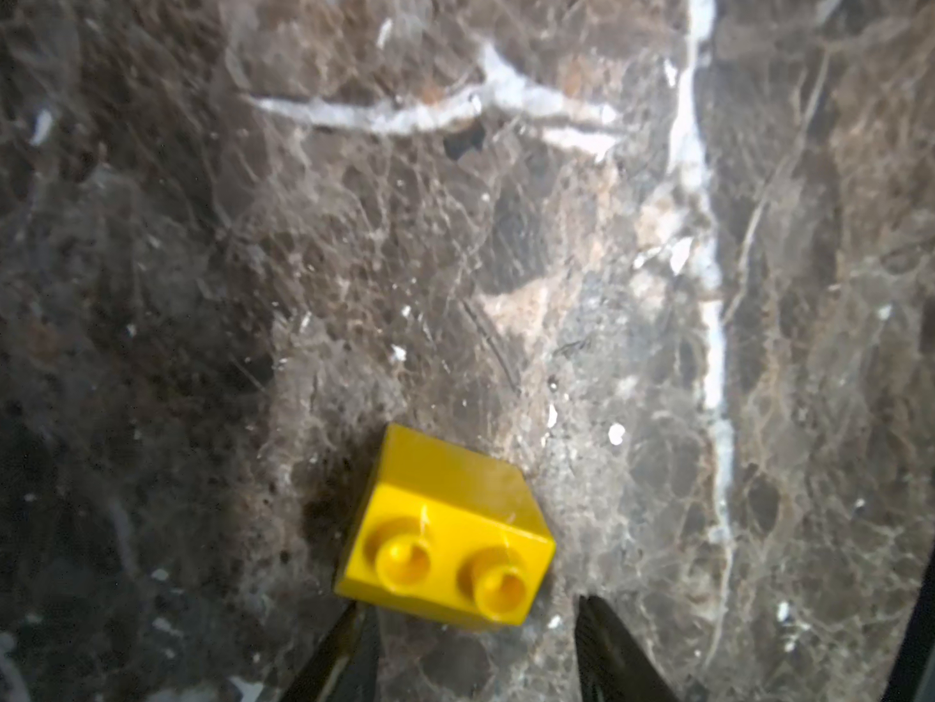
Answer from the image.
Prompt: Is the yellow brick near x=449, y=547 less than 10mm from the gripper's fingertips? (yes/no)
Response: no

